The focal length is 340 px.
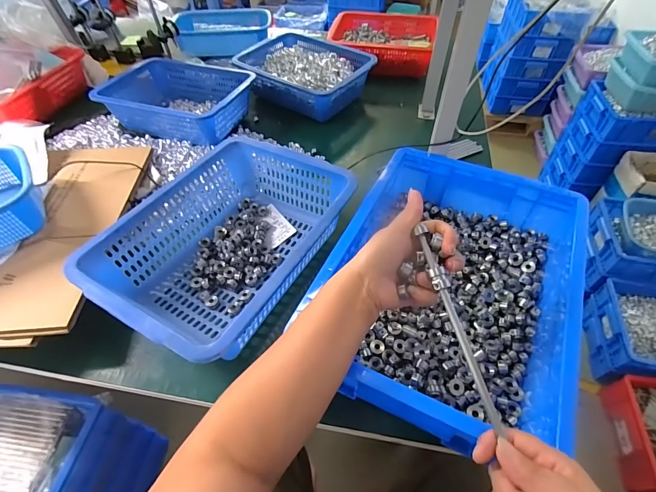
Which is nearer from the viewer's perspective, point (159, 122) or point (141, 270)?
point (141, 270)

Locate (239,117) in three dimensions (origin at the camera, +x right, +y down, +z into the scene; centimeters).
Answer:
(-21.3, -31.1, 84.5)

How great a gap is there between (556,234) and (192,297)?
61.1 cm

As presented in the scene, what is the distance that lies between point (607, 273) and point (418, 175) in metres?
1.067

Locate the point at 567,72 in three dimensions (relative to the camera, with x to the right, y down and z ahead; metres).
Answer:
(1.242, -0.898, 1.766)

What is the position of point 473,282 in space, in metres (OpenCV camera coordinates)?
(0.222, 0.056, 0.519)

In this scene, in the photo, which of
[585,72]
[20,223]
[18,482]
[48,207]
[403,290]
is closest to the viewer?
[403,290]

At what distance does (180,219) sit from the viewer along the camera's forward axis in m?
0.581

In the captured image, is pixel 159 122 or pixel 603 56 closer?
pixel 159 122

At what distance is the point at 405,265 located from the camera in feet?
1.188

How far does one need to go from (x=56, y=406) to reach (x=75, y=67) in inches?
32.76

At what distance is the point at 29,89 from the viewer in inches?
31.95

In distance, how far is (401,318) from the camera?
491 mm

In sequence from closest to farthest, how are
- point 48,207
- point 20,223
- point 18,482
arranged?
point 20,223 → point 48,207 → point 18,482

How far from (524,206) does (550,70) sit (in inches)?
73.24

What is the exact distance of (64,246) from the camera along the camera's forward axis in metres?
0.554

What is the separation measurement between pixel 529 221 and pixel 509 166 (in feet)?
6.858

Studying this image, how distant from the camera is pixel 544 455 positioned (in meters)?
0.270

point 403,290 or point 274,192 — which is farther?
point 274,192

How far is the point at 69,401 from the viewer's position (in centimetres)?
80.4

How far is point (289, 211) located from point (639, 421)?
1.163 metres

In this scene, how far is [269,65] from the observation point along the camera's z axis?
92.3cm

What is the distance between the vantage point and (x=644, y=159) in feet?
4.772
